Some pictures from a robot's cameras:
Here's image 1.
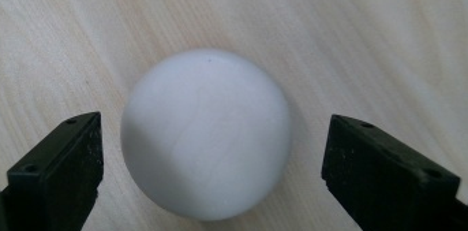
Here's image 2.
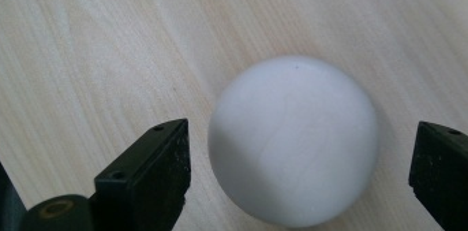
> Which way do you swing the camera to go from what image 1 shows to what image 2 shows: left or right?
left
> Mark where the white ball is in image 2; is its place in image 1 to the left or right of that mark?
left
